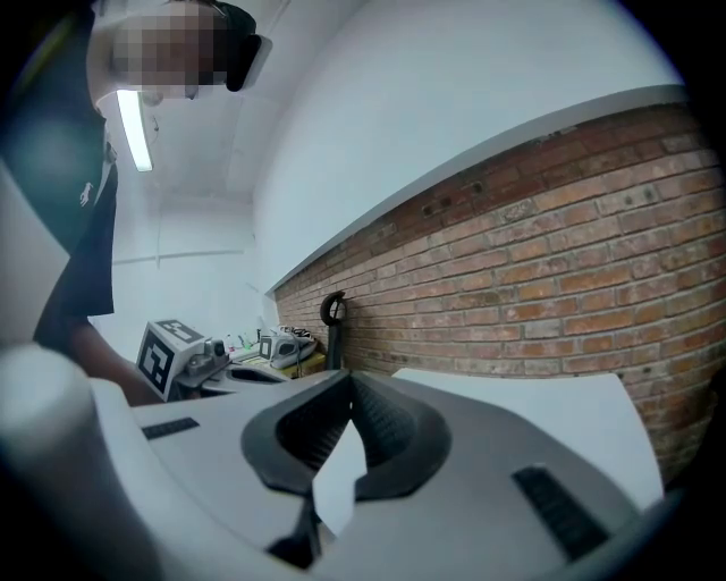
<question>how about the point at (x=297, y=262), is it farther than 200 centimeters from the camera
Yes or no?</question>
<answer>No.</answer>
